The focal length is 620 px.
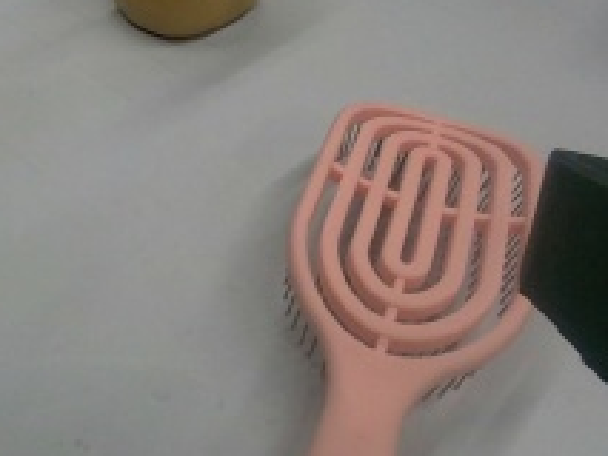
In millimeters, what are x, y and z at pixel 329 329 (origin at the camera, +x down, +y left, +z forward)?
(29, -6, 180)

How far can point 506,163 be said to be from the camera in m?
0.23

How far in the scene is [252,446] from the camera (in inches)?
7.13

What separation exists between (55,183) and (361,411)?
146 mm

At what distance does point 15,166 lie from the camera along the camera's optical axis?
23.6 cm

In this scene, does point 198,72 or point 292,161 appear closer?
point 292,161

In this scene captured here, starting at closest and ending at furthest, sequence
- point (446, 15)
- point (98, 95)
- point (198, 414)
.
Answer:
1. point (198, 414)
2. point (98, 95)
3. point (446, 15)

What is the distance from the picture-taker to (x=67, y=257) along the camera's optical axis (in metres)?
0.21

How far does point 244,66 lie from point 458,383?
0.18m

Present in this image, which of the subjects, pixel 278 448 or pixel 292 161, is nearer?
pixel 278 448

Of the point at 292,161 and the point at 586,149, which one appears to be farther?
the point at 586,149

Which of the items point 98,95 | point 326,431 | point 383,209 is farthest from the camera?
point 98,95

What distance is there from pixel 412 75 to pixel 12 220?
203mm

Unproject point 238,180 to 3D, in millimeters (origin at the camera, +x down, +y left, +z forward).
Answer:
(-19, 27, 251)

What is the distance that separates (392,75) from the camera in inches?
12.46

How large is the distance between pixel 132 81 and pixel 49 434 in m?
0.17

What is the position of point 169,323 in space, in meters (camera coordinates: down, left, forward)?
(0.032, 0.045, 0.202)

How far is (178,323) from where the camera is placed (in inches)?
7.97

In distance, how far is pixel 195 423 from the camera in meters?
0.18

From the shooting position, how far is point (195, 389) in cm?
18.9

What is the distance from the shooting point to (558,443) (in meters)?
0.20

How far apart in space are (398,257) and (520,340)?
57 mm

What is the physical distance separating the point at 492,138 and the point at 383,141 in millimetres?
41
